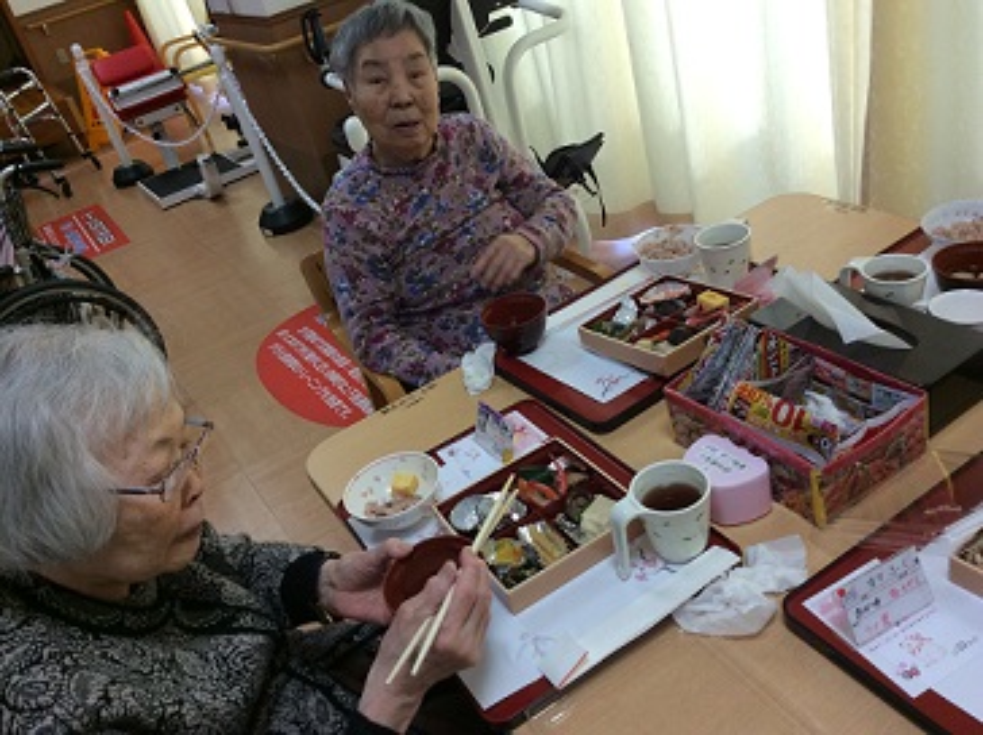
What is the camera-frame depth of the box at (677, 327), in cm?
139.4
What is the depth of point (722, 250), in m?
1.45
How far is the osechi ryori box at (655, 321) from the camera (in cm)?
139.4
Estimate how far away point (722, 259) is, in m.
1.45
